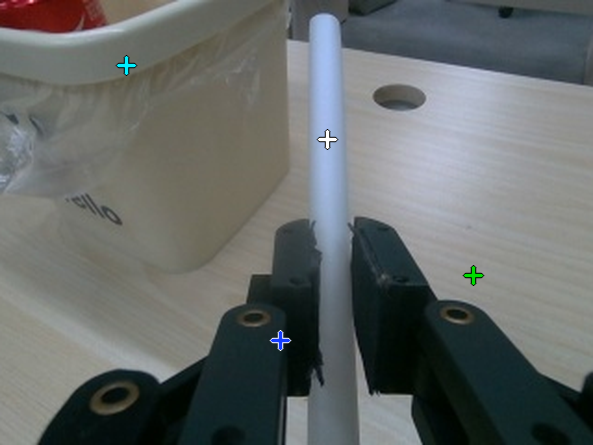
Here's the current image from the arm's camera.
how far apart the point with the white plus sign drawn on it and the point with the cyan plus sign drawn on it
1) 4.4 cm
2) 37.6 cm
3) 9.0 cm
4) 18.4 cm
3

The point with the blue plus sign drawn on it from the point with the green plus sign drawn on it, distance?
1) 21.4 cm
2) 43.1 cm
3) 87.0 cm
1

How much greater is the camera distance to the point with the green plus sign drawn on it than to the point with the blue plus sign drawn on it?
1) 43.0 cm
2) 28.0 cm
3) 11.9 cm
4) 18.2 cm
4

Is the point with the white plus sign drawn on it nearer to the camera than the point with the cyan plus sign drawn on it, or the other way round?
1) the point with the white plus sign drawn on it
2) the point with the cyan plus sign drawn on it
1

